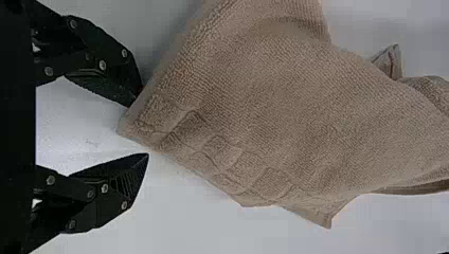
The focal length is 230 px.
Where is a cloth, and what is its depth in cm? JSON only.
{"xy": [159, 122], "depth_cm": 18.0}
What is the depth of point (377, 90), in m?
0.184
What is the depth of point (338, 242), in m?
0.391
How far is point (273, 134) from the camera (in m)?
0.200
